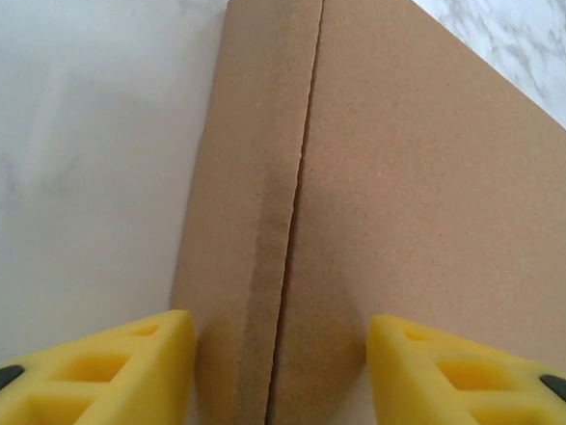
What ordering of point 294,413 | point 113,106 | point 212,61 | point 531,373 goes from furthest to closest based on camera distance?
point 212,61 > point 113,106 > point 294,413 > point 531,373

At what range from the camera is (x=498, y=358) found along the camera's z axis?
0.227 ft

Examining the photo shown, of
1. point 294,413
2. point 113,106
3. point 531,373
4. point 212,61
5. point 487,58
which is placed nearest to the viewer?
point 531,373

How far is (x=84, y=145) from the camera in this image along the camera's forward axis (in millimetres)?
106

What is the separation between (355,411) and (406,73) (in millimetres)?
99

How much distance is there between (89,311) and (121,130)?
53 millimetres

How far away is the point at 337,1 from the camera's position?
102mm

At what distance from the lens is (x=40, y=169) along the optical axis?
0.326 feet

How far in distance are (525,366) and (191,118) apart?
4.39 inches

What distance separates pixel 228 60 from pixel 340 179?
0.192 ft

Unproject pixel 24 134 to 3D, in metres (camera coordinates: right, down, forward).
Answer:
(-0.068, -0.021, 0.098)

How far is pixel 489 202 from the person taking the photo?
14.0 cm

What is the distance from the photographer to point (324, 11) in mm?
99

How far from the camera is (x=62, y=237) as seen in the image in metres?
0.101

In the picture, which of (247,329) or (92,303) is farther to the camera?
(92,303)

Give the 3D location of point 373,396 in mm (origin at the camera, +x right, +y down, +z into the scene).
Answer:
(22, 45, 92)

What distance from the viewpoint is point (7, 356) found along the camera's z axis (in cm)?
9.2

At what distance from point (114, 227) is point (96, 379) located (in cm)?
4.8

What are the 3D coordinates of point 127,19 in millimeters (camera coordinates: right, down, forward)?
(-48, -60, 116)

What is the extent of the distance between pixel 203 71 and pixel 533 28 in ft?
0.965

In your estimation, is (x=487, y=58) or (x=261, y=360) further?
(x=487, y=58)

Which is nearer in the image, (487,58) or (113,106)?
(113,106)

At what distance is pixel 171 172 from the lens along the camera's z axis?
0.120 metres
